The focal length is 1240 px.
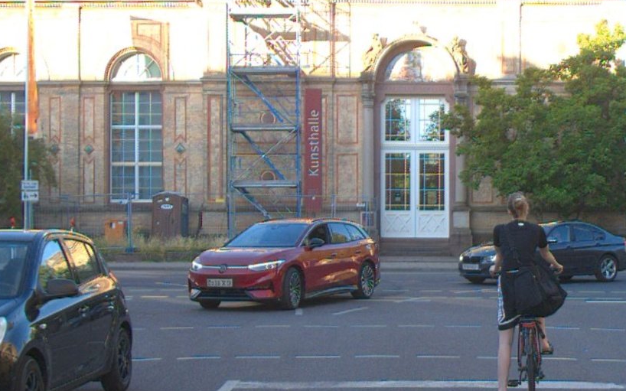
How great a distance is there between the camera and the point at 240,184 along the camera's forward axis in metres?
46.0

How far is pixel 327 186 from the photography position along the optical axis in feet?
157

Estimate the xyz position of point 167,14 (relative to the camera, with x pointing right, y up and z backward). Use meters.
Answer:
(-5.63, 6.76, -49.49)

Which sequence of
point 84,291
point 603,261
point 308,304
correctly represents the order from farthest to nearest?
1. point 603,261
2. point 308,304
3. point 84,291

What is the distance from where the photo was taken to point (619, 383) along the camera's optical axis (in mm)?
11670

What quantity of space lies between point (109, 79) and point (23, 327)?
41.3 metres

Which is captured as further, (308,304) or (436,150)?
(436,150)

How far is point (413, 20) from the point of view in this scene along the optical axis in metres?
47.7

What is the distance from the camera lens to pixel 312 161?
4453 centimetres

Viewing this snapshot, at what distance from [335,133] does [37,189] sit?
36.9 feet

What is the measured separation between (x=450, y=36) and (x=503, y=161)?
5810 mm

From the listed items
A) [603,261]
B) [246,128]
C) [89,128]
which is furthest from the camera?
[89,128]

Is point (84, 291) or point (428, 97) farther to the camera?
point (428, 97)

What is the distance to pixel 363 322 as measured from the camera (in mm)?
18794

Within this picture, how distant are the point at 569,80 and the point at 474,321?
91.3ft

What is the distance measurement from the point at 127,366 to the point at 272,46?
3705 cm

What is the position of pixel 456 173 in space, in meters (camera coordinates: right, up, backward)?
(5.49, 0.82, -47.24)

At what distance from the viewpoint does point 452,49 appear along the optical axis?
1854 inches

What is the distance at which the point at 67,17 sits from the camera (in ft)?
164

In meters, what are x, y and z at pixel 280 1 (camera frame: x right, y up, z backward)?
(-1.21, 7.08, -48.01)

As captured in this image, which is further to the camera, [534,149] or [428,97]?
[428,97]

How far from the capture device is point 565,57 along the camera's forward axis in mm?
47182

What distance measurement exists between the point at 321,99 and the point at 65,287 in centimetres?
3487
